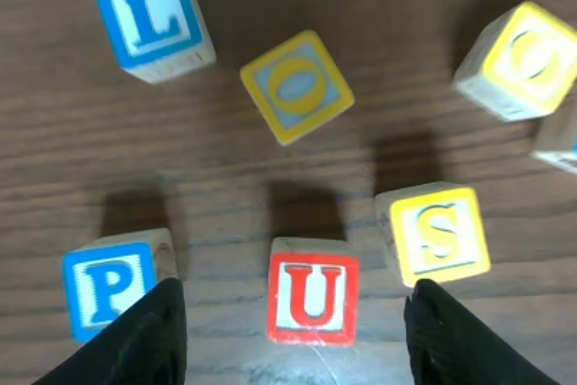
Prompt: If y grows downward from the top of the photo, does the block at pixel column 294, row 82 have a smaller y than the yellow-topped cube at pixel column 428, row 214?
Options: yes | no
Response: yes

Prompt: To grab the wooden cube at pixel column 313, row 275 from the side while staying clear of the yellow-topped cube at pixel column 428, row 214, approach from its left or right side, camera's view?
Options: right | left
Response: left

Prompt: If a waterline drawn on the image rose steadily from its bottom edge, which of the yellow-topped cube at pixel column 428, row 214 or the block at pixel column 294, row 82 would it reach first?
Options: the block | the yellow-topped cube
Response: the yellow-topped cube

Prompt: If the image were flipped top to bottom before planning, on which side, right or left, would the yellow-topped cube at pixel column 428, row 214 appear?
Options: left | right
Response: right

